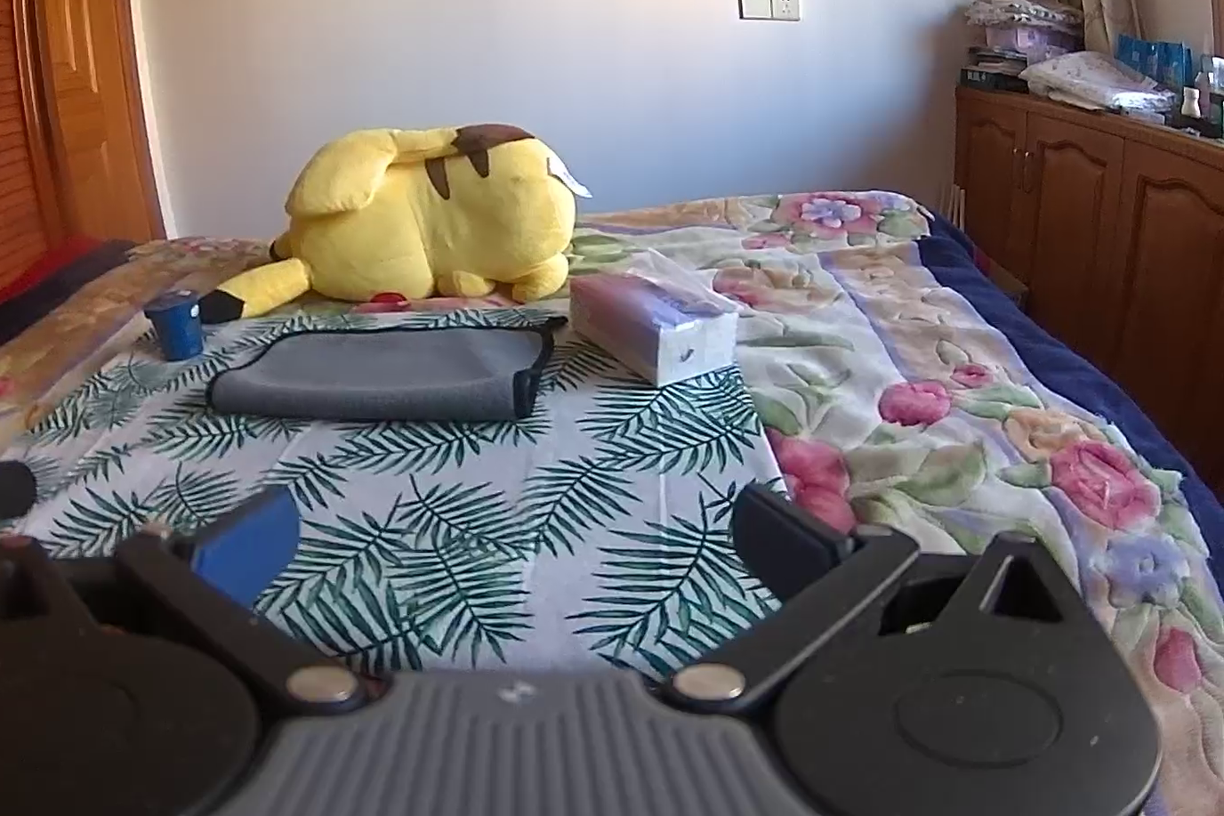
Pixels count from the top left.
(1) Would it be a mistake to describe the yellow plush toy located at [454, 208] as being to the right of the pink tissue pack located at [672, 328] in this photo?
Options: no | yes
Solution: yes
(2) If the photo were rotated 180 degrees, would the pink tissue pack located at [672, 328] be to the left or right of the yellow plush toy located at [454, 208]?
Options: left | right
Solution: left
